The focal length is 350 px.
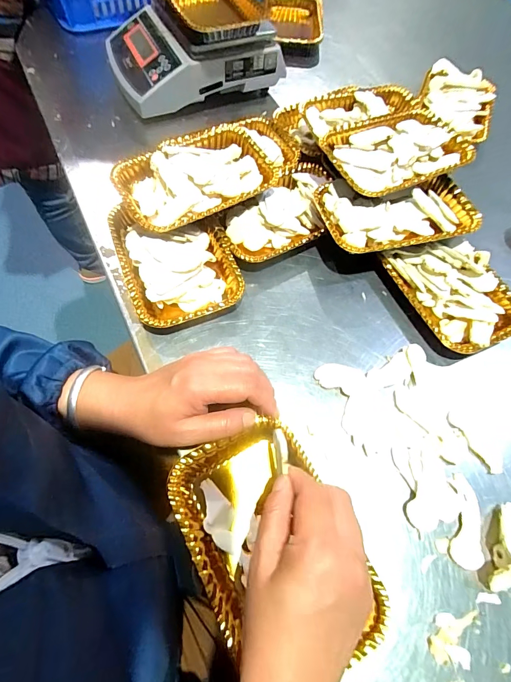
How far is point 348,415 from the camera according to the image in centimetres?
35.0

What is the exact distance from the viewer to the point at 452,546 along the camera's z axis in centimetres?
30.6

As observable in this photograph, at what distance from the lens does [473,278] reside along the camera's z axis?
1.402 feet

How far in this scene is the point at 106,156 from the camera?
48.8 centimetres

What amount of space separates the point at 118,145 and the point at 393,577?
0.610 metres

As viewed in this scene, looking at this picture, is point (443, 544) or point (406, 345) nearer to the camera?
point (443, 544)

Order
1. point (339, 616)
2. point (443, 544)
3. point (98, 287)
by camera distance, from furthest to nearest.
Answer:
1. point (98, 287)
2. point (443, 544)
3. point (339, 616)

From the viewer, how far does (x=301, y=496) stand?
0.246 meters

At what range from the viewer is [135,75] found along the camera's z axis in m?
0.510

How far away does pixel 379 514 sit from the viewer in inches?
12.35

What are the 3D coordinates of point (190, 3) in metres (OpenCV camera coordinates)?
(-0.105, -0.548, 0.563)

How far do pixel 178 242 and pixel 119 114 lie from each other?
31.4 cm

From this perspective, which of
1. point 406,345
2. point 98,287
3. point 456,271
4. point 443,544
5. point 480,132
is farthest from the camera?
point 98,287

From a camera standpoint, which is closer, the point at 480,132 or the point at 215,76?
the point at 215,76

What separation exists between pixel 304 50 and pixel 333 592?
84.4cm

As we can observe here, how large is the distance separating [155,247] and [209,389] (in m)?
0.194

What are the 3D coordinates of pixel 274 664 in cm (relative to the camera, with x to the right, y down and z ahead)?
(1.1, 17.7, 18.9)

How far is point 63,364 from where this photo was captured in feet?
1.045

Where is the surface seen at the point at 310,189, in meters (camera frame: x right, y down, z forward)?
(0.074, -0.205, 0.470)

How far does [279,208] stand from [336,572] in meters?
0.384

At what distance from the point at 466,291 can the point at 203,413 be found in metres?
0.341

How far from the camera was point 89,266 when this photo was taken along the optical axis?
3.794 feet

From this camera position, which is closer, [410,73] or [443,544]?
[443,544]
